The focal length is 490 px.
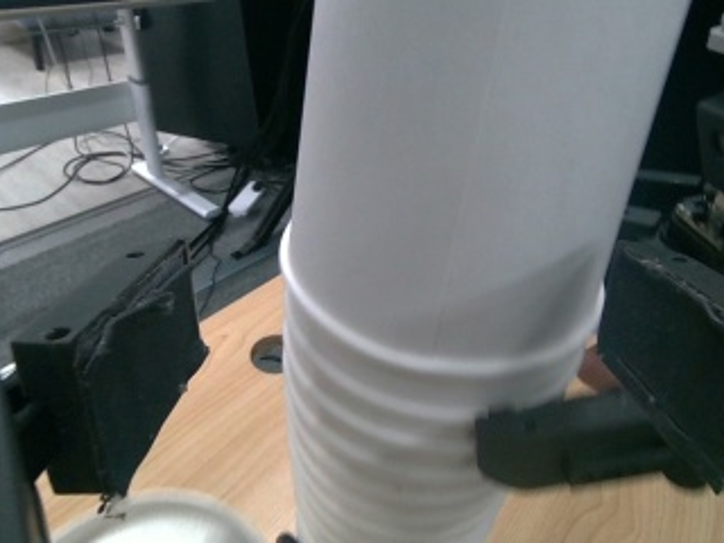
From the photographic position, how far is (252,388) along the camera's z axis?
0.433 meters

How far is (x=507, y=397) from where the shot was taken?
11.8 cm

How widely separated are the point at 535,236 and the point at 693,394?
4.0 cm

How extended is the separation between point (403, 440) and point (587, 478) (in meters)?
0.043

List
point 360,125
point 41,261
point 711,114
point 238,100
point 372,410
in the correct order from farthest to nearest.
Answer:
point 238,100 → point 41,261 → point 711,114 → point 372,410 → point 360,125

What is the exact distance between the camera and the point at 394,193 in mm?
101

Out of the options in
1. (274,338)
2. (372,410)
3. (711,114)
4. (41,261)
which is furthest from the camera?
(41,261)

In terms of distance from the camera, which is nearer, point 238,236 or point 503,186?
point 503,186

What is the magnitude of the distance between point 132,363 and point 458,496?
0.105m

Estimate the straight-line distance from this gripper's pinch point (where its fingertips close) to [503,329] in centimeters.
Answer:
2.3

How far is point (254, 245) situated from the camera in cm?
160.6

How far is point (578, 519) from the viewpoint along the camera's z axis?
0.362 meters

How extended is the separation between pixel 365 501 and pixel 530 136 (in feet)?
0.369

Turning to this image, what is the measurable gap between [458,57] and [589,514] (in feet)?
1.275

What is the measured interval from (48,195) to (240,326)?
1.696 m

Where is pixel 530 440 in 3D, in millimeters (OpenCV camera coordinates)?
(37, 37, 106)

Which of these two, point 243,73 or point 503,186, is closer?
point 503,186

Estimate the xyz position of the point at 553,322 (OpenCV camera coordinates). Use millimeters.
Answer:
(44, 12, 112)

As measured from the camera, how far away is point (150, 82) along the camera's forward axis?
187.8cm

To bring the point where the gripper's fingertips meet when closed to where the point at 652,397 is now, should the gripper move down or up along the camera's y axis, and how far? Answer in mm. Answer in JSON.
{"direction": "down", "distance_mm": 20}

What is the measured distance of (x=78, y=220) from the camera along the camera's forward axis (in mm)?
1694

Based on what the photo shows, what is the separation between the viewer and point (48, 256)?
60.32 inches

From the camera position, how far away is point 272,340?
481mm

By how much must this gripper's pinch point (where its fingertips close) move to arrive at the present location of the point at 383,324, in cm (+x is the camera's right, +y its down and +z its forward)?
(-0.6, 1.0, 0.2)

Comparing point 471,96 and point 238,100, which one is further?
point 238,100

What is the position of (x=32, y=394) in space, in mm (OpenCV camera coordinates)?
(-44, 16, 66)

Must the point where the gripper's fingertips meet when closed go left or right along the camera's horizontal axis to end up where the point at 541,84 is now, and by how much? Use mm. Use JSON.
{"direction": "right", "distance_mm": 21}
